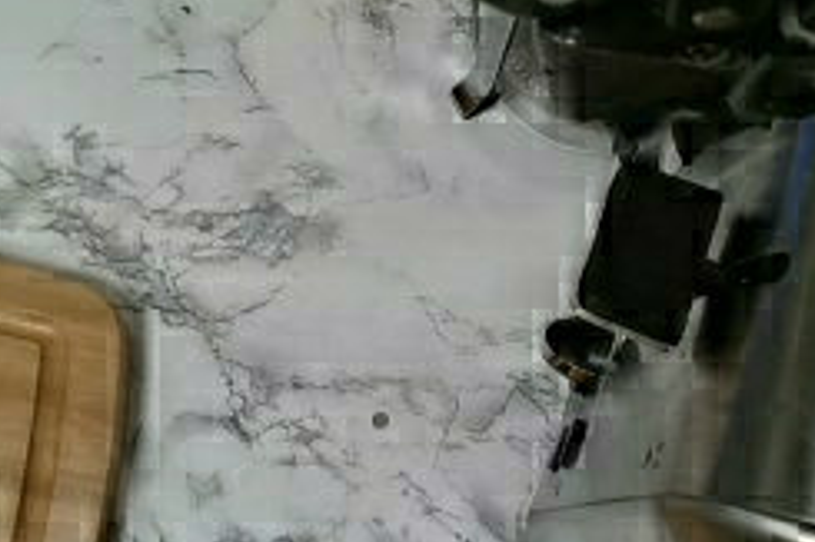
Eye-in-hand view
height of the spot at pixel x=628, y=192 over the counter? 6.2 inches.
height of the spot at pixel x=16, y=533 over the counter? 0.7 inches.
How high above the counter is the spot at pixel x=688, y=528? 6.1 inches.
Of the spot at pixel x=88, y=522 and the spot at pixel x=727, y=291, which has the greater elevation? The spot at pixel x=727, y=291.
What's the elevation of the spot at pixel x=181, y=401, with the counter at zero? 0.0 inches.
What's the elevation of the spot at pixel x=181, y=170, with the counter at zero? 0.0 inches.
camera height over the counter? 14.5 inches.
